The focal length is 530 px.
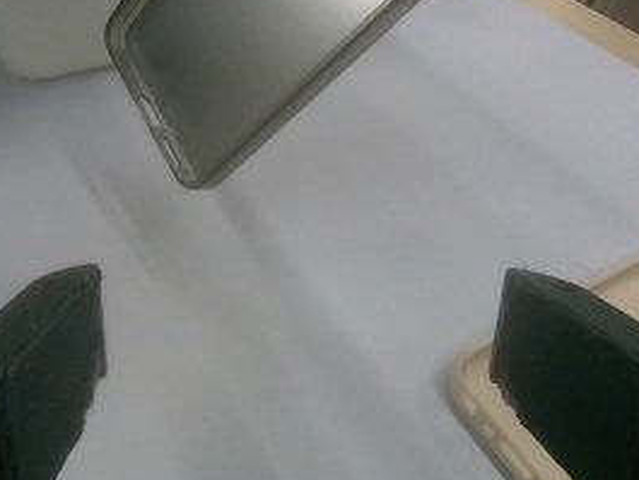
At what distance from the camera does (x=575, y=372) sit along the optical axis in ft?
0.27

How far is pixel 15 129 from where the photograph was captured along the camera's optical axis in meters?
0.26

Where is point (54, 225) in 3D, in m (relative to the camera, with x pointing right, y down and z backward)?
(-0.120, -0.007, -0.224)

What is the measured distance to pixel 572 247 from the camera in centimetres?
26.6

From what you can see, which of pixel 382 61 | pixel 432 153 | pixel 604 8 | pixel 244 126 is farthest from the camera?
pixel 604 8

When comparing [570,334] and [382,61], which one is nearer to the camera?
[570,334]

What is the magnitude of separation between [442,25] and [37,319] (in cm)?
38.5

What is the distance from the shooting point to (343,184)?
270 mm

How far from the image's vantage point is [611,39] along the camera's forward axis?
46.3 cm

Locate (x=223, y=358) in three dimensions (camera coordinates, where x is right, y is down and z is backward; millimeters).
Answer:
(-37, 45, -197)

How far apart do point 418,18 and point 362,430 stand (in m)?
0.32

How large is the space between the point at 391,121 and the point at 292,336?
15.6 cm

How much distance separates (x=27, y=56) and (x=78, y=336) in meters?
0.25

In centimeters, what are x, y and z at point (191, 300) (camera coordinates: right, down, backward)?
(-5.3, 2.5, -21.1)

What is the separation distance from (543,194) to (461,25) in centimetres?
17.2

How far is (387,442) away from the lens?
0.19 meters

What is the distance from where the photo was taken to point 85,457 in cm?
16.4

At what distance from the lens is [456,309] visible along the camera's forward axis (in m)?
0.23

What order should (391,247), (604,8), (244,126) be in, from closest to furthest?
(244,126) < (391,247) < (604,8)

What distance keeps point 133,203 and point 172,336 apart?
0.07 m

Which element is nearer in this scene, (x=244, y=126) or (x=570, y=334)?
(x=570, y=334)

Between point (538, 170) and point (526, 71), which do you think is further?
point (526, 71)

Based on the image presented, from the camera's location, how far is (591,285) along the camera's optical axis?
24.6 cm
